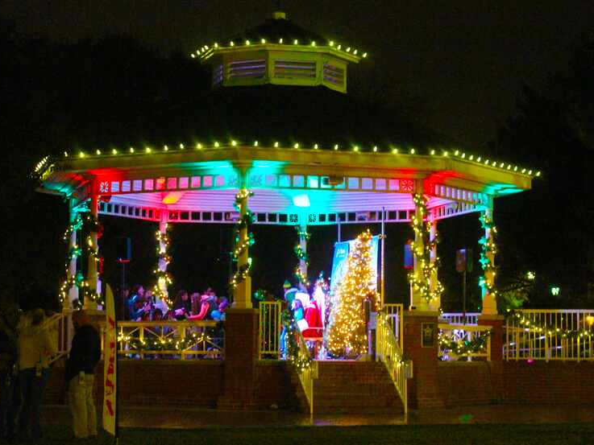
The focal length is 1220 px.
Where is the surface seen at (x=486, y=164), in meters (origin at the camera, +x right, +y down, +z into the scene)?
(3.70, -1.13, 23.86)

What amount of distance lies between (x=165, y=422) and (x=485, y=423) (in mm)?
4977

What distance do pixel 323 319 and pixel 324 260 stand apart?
14618mm

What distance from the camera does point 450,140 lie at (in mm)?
25282

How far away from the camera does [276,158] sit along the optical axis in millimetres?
21719

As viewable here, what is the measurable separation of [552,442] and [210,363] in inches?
301

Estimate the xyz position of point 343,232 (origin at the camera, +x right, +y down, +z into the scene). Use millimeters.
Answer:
(1477, 331, 38563)

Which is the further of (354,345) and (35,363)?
(354,345)

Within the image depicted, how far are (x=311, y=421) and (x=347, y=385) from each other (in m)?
2.51

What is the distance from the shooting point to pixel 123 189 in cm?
2342

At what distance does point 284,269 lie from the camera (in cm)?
4112

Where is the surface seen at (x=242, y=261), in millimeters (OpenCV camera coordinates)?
(-972, 700, 21640)

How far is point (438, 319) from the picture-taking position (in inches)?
955

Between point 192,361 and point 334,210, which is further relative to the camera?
point 334,210

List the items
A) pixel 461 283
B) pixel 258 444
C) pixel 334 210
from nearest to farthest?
1. pixel 258 444
2. pixel 334 210
3. pixel 461 283

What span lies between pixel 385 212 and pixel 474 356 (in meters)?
5.61

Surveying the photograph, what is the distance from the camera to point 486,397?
2402 centimetres

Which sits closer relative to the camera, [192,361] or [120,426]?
[120,426]

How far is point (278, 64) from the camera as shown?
26.0 metres

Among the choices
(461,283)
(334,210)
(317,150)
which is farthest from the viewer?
(461,283)

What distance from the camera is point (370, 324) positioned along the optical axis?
23.2 m

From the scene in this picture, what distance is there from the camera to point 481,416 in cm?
2077

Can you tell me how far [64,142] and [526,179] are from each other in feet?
40.8
